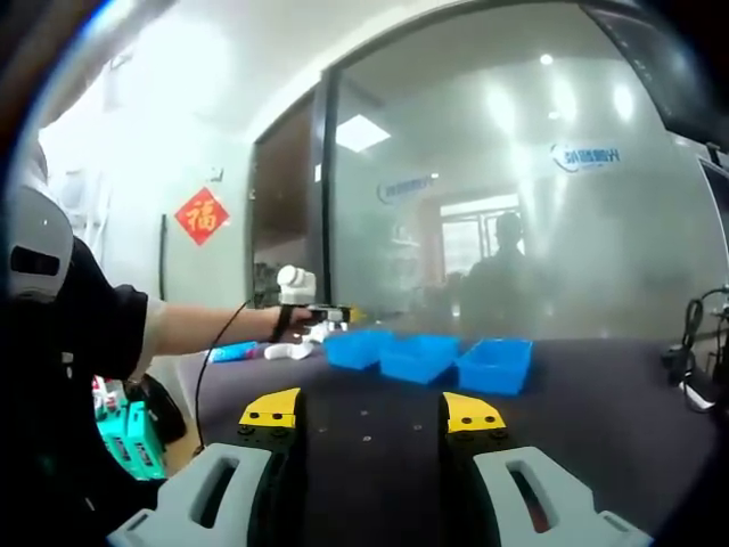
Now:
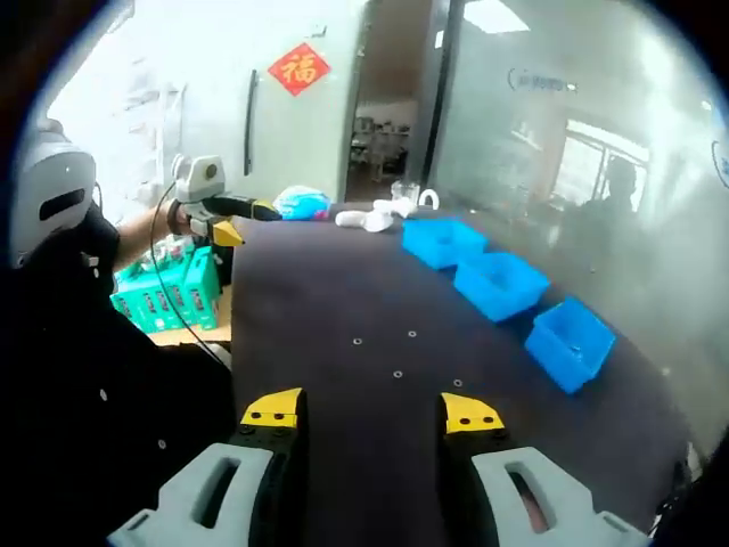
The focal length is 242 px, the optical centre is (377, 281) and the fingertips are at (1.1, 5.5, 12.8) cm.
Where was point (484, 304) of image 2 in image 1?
[413, 375]
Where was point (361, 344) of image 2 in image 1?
[327, 430]
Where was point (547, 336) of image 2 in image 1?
[476, 369]
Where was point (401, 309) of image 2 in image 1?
[347, 400]
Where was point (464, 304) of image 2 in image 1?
[396, 383]
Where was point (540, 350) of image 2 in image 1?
[474, 381]
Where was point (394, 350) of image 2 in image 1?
[355, 425]
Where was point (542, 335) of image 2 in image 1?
[471, 369]
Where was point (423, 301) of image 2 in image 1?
[362, 391]
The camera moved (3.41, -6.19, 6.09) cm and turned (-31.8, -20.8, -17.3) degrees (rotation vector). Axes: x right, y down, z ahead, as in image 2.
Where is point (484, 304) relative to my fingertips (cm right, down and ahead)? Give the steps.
Same point in image 1: (413, 375)
Lens distortion: too large to triangulate
Estimated depth ≈ 34.4 cm
Right of the camera ≈ 16.4 cm
Down from the camera ≈ 3.6 cm
Offset = (right, down, depth) - fingertips = (16.4, 3.6, 34.4) - (1.1, 5.5, 12.8) = (15.3, -1.9, 21.6) cm
Would closing now pinch that exact spot? no
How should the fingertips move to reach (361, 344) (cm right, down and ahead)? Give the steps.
Same point in image 1: (327, 430)
Lens distortion: too large to triangulate
Estimated depth ≈ 27.2 cm
Right of the camera ≈ -1.8 cm
Down from the camera ≈ 7.3 cm
Offset = (right, down, depth) - fingertips = (-1.8, 7.3, 27.2) - (1.1, 5.5, 12.8) = (-2.9, 1.8, 14.4) cm
Would closing now pinch that exact spot? no
